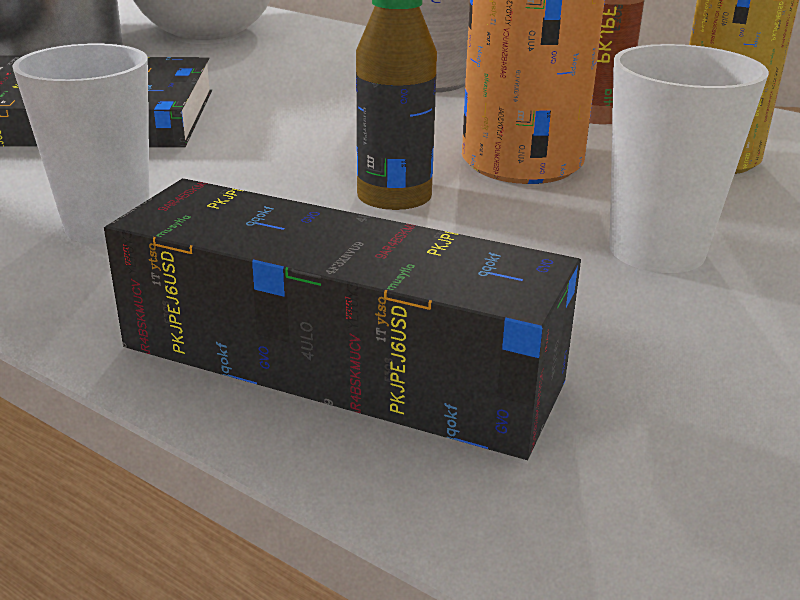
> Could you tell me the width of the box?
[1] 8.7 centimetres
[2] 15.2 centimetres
1
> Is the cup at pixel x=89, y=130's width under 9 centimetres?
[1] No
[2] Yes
2
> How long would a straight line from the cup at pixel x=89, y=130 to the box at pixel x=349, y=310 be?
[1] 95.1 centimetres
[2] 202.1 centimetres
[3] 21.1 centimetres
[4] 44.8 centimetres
3
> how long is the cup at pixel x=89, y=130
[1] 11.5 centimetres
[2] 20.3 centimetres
1
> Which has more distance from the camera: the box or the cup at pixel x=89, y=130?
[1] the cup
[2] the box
1
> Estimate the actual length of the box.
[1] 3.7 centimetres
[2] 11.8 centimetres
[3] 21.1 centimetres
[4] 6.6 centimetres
3
